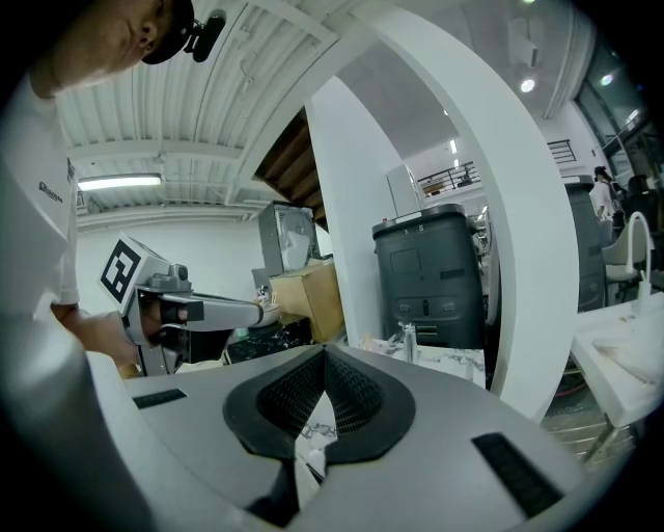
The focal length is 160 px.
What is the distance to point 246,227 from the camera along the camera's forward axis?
10.571ft

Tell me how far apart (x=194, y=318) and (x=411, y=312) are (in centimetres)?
90.6

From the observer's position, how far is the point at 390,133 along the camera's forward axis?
12.956 feet

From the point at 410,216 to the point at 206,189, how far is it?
3264 mm

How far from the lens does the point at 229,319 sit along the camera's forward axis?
5.35 inches

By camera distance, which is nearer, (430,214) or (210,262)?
(430,214)

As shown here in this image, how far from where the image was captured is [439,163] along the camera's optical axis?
423.5 centimetres

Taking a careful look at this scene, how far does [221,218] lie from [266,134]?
217.2cm

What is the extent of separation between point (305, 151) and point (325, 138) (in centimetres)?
93.5

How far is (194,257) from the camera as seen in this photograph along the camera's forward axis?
7.878 ft

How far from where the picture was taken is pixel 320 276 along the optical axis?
1.00 meters

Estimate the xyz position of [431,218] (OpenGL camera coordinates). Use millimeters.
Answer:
(498, 234, -673)

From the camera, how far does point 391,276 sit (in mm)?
863

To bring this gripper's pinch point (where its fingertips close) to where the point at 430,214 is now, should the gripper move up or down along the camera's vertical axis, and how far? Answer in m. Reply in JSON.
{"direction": "up", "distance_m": 0.295}

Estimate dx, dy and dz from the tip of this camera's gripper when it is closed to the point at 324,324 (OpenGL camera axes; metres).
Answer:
(-0.025, -0.325, -0.878)

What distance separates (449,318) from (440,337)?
0.11 m

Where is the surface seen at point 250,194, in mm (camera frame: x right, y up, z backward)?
(-1489, 1360, -2647)

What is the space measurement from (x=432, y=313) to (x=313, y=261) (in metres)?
1.20

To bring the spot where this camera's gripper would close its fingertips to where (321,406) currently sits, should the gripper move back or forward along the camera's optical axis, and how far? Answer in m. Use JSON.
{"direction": "forward", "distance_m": 0.287}

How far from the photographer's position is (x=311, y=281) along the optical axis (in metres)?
0.95

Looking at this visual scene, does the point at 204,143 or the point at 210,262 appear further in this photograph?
the point at 210,262

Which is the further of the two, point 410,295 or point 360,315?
point 360,315

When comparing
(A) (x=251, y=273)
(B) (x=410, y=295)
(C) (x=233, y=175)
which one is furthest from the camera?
(A) (x=251, y=273)

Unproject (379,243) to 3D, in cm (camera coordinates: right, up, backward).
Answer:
(30.3, 13.9, -92.0)

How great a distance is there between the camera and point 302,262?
1806 millimetres

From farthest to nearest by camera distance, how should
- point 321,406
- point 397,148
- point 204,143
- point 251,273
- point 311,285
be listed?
point 397,148 > point 251,273 > point 204,143 > point 311,285 > point 321,406

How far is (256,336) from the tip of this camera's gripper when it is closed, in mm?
812
